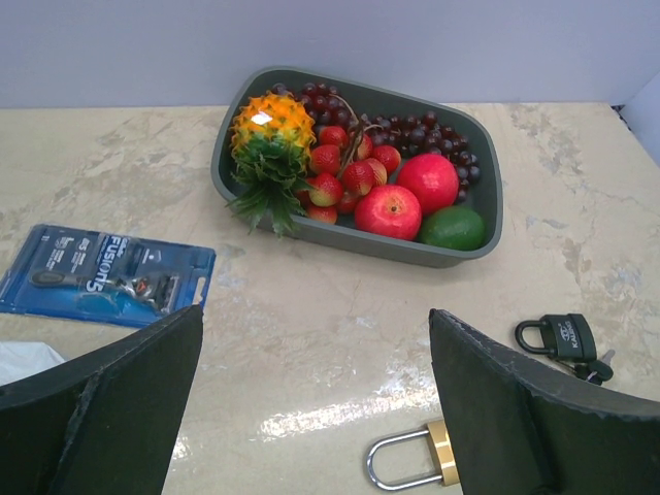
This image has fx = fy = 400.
Operator: Starting at the middle of the photo, does the path to the black padlock at pixel x=567, y=335 head away from or towards the left border?
Robot: away from
Operator: If I add a logo on one half, which half keeps it off the brass padlock at pixel x=436, y=430, right or left?
Robot: left
Operator: Scanning the picture left to right like English text, which would you reach first, the brass padlock at pixel x=436, y=430 or the black padlock at pixel x=567, y=335?
Robot: the brass padlock
